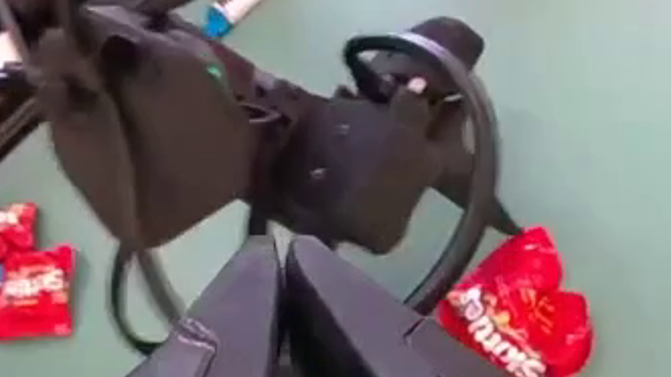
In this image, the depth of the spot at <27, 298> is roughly 462mm.
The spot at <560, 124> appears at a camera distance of 398mm.
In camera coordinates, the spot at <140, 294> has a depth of 442mm.
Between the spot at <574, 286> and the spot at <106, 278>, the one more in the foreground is the spot at <574, 286>.
